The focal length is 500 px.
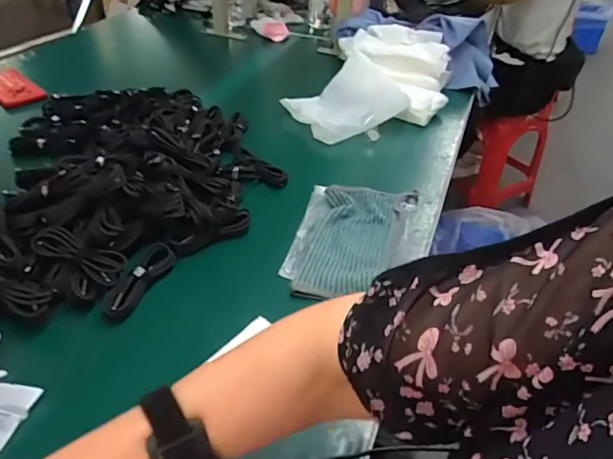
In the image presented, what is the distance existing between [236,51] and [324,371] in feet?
3.669

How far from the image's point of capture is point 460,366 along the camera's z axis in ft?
0.872

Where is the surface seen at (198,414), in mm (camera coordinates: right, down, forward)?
(-65, 111, 300)

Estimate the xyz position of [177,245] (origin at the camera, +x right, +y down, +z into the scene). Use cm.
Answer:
(-15.9, 2.0, 61.4)

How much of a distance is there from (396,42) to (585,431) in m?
0.930

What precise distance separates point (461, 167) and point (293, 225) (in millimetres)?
1289

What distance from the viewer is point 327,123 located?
0.857 m

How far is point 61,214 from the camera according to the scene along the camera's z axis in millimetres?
606

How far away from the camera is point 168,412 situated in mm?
297

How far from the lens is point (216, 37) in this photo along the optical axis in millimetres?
1282

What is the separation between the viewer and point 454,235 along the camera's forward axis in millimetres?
1507

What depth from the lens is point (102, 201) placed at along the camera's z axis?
609 mm

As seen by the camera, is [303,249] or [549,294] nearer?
[549,294]

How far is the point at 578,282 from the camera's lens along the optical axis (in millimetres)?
234

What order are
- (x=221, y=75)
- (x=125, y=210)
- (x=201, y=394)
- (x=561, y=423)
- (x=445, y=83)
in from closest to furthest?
(x=561, y=423), (x=201, y=394), (x=125, y=210), (x=445, y=83), (x=221, y=75)

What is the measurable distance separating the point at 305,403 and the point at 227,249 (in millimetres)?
362

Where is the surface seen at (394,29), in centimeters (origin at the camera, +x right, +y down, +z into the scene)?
(18.0, -40.8, 101.6)

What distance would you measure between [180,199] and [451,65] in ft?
2.187

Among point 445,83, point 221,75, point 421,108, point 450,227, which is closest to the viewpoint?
point 421,108

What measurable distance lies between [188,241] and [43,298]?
0.171 m

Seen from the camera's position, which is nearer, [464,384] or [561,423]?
[561,423]

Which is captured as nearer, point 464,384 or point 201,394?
point 464,384

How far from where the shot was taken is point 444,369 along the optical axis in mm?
271
